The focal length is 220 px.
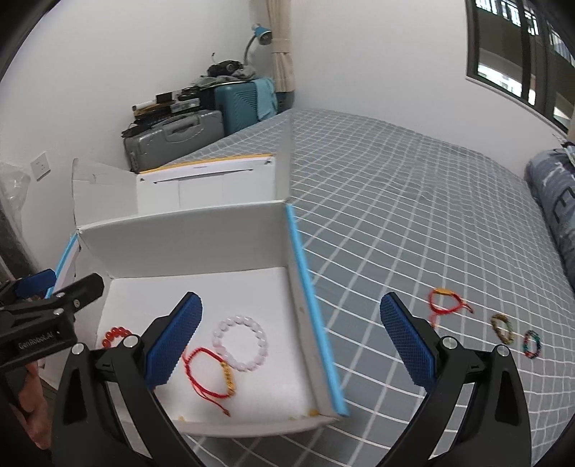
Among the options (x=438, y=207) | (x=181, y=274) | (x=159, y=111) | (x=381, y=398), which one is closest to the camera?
(x=381, y=398)

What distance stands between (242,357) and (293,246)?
0.150 meters

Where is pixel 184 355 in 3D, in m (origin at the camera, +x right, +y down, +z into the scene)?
(-0.138, 0.152, 0.223)

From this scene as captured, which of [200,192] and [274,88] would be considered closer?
[200,192]

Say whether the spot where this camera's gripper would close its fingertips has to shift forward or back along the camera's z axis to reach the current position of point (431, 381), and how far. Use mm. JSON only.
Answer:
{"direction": "back", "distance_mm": 75}

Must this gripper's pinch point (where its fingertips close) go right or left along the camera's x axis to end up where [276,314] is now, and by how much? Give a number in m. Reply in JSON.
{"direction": "left", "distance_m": 0.024}

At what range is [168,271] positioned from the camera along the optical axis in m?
0.304

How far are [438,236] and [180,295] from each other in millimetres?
510

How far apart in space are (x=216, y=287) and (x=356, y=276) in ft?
0.695

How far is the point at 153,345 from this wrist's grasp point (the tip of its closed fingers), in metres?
0.085

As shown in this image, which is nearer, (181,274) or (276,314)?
(276,314)

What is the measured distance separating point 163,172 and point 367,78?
1054 millimetres

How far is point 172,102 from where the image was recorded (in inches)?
29.87

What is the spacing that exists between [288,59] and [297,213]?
3.506 ft

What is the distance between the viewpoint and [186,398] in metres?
0.183

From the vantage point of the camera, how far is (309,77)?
1044 mm

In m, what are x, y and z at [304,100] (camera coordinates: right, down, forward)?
(0.064, -0.803, 1.153)

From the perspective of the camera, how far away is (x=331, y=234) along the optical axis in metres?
0.409

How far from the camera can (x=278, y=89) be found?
104.3 centimetres

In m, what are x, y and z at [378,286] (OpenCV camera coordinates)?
(0.130, 0.080, 0.314)

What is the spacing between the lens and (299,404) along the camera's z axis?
191 millimetres

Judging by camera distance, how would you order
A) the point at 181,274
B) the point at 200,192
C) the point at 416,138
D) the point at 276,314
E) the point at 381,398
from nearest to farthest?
1. the point at 381,398
2. the point at 276,314
3. the point at 181,274
4. the point at 200,192
5. the point at 416,138

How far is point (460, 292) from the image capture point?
0.295 m

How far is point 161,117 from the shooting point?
0.743m

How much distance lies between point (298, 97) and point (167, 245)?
1.245 meters

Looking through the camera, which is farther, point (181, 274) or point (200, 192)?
point (200, 192)

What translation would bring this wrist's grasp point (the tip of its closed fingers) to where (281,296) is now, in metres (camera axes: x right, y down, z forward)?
(-0.018, 0.050, 0.168)
